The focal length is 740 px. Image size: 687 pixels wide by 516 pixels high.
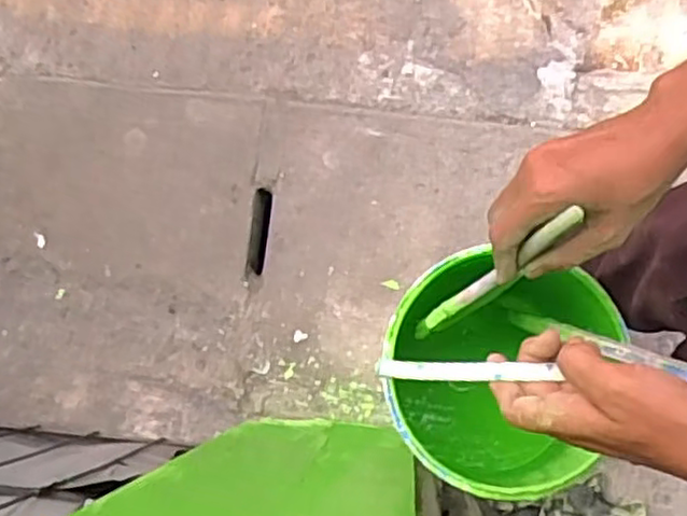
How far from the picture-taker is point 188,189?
1.362 m

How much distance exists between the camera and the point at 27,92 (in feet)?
4.681

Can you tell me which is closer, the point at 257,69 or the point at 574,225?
the point at 574,225

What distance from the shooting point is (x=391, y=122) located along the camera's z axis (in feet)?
4.422

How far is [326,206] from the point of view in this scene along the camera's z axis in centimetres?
132.7

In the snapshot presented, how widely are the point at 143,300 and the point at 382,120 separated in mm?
540

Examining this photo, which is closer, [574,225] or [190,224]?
[574,225]

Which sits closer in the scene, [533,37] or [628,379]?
[628,379]

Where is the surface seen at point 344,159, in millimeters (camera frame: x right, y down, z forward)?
(1, -177, 1336)

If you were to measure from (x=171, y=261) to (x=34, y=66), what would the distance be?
1.576ft

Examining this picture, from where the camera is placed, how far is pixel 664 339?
36.54 inches

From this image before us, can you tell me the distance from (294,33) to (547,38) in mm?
495

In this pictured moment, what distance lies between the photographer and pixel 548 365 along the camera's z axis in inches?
16.60

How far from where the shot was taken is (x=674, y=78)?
0.414m

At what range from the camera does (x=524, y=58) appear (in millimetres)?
1414

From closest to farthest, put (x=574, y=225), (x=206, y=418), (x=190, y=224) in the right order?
(x=574, y=225)
(x=206, y=418)
(x=190, y=224)

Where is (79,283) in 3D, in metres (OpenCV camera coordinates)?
(-0.481, 0.047, 1.352)

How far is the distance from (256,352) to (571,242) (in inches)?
36.21

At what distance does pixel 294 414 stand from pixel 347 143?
0.490 meters

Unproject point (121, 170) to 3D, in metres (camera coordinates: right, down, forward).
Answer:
(-0.413, -0.162, 1.379)

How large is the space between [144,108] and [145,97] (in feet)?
0.071

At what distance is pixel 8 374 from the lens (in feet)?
4.218

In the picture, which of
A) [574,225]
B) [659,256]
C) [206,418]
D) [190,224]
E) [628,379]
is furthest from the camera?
[190,224]
